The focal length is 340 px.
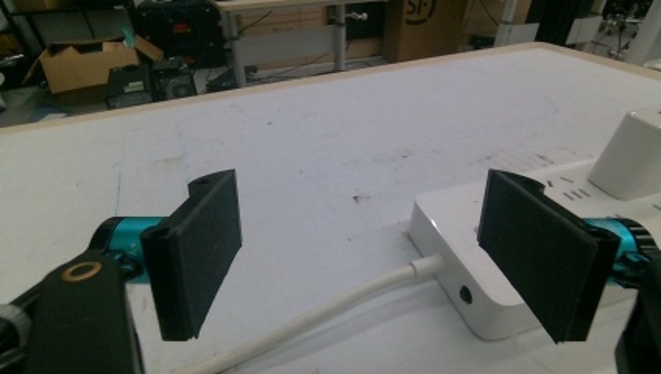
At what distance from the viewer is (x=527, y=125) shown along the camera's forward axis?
355 mm

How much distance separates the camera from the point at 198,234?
76mm

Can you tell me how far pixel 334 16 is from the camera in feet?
6.368

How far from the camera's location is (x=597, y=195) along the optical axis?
0.213 metres

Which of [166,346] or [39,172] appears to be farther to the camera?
[39,172]

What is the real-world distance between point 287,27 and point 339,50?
58.9cm

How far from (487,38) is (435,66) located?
8.620ft

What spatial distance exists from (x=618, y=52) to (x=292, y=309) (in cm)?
332.6

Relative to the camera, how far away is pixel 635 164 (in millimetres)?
197

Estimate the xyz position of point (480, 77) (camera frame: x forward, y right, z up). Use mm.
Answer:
(473, 210, 154)

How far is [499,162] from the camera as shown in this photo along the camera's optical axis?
0.979ft

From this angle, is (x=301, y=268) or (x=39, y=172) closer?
(x=301, y=268)

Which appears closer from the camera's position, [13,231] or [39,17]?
[13,231]

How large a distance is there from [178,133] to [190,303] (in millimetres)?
320

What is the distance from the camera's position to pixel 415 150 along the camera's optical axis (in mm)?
316

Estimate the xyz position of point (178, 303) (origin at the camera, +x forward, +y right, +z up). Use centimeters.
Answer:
(6.9, -3.1, -2.4)

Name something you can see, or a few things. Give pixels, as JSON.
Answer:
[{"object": "cable", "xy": [335, 310]}]

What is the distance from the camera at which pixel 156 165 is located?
30.3cm
